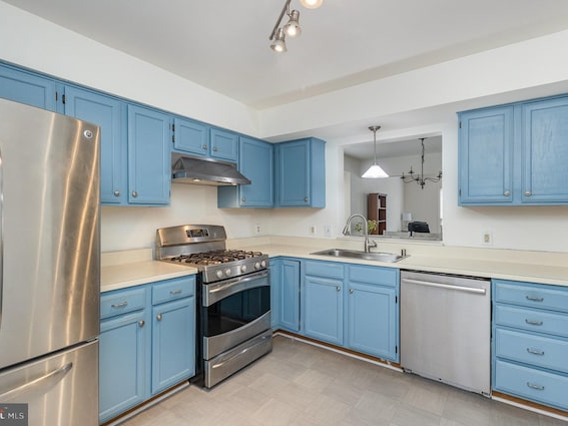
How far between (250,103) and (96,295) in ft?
8.12

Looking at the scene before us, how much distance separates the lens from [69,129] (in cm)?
146

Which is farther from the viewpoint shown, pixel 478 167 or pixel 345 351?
pixel 345 351

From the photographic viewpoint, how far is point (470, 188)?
2.55 metres

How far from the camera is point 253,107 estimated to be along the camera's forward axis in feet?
11.5

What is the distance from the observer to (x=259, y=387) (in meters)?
2.39

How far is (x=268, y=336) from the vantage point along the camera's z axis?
292cm

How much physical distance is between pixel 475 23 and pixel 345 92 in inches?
46.2

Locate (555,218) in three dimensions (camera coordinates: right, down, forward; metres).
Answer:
(2.12, 0.04, 2.47)

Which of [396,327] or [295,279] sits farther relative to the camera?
[295,279]

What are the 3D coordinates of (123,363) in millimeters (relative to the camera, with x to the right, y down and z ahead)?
(-1001, 938, 1934)

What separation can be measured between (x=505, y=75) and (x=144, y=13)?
7.91ft

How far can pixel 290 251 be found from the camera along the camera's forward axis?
3.42 metres

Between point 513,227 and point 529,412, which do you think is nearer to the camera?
point 529,412

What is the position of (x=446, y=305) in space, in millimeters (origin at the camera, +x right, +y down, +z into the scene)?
(1215, 691, 2358)

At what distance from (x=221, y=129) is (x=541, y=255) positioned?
296 centimetres

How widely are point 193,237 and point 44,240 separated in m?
1.66

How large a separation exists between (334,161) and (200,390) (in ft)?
8.68

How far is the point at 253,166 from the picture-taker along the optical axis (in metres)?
3.47

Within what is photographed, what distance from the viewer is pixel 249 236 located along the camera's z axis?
3877 millimetres

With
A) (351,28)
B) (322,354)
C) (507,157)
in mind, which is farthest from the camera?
(322,354)

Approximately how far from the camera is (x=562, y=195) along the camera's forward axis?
2225 mm

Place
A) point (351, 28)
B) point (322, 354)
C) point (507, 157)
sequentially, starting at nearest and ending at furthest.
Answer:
1. point (351, 28)
2. point (507, 157)
3. point (322, 354)
